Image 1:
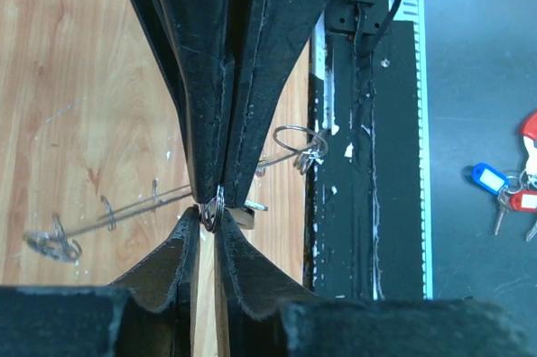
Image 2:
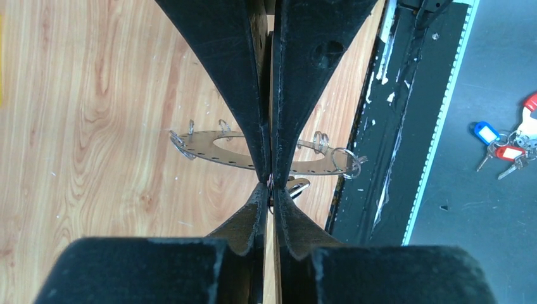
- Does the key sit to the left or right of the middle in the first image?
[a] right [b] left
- [a] right
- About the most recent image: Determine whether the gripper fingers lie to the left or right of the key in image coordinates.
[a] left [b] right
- [a] left
